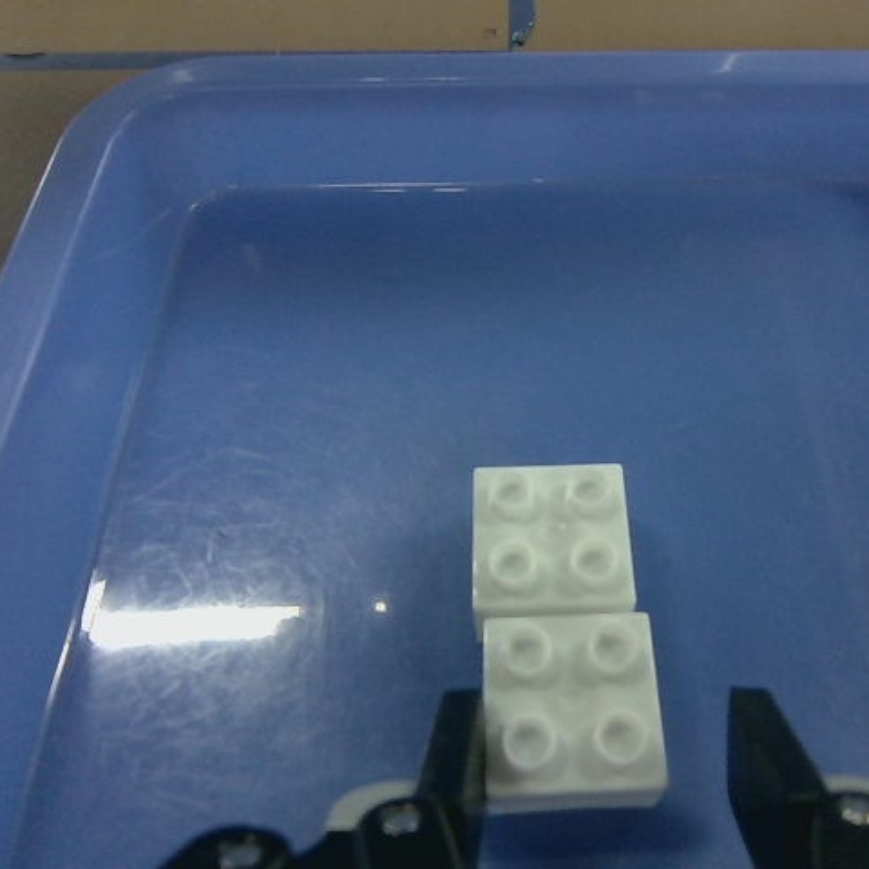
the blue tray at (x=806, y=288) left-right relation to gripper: right
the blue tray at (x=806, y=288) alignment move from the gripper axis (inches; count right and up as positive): [2.4, 3.5]
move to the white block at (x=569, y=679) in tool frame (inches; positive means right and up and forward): [-0.3, 0.6, -0.3]
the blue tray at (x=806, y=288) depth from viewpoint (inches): 9.3
